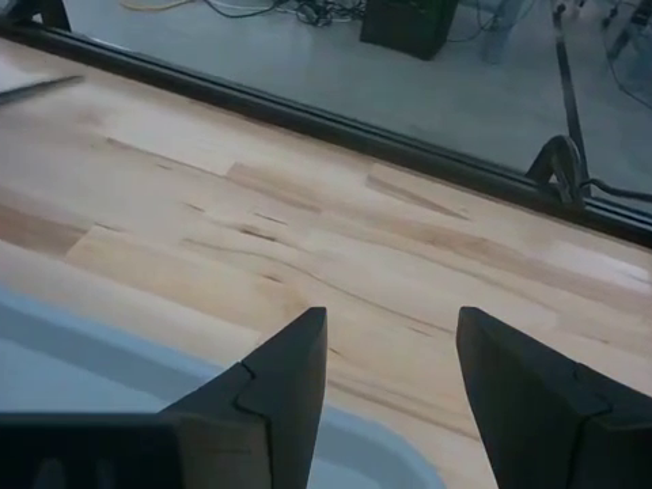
Question: how much farther is the spot at (4,65) compared to the spot at (303,405)
Answer: The gap is 38.0 centimeters.

Question: What depth would a depth sensor at the camera report for the spot at (247,290)?
Answer: Roughly 31.8 centimeters.

Question: Does the spot at (332,235) lie beyond 20 centimeters of the camera?
Answer: yes

Question: Between the spot at (247,290) and the spot at (492,53), what's the distance?
Answer: It's about 309.5 centimeters.

